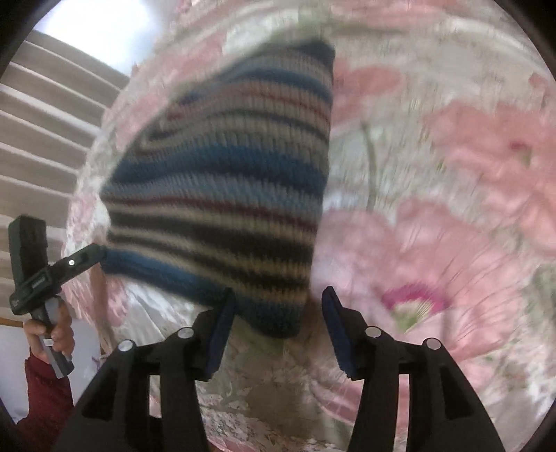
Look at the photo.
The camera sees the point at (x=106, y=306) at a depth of 28 cm.
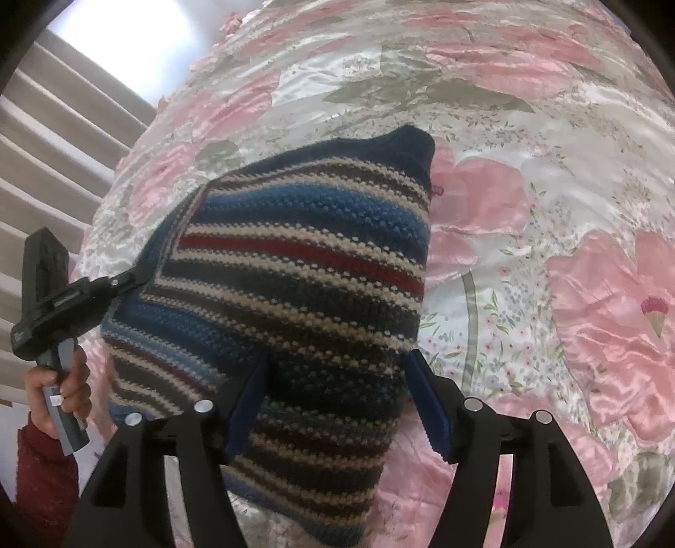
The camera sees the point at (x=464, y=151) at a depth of 20 cm.
